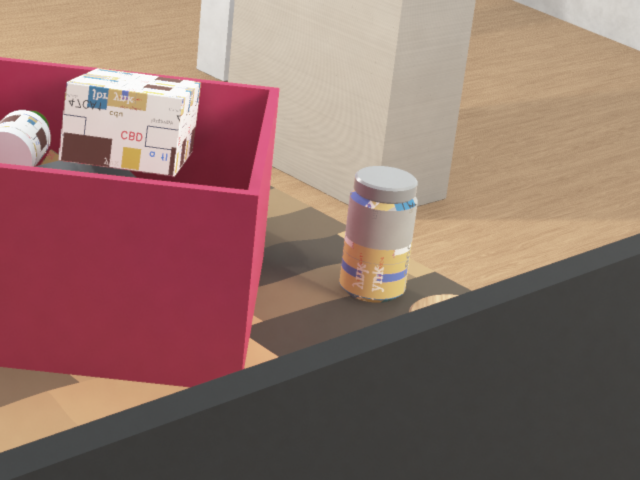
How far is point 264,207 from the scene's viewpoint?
1.28 metres

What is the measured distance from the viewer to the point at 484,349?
83.5cm

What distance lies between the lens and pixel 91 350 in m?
1.16

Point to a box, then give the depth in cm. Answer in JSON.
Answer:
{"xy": [129, 121], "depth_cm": 116.5}

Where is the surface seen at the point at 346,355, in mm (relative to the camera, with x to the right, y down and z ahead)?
(14, 59, 754)

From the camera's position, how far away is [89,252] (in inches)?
44.27

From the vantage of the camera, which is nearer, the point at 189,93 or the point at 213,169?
the point at 189,93

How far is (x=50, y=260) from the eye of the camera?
44.43 inches

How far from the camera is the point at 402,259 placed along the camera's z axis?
1329 millimetres

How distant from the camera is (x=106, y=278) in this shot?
1.13m

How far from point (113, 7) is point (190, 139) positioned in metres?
3.31

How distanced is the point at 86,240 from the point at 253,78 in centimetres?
231.1

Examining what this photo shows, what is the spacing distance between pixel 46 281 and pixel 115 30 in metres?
3.23

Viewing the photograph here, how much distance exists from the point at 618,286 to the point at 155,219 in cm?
37.0

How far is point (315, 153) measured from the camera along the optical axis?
329.6cm

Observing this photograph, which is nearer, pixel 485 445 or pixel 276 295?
pixel 485 445

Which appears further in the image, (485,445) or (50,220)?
(50,220)

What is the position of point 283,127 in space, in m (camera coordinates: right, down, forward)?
(-0.083, -0.256, 3.359)
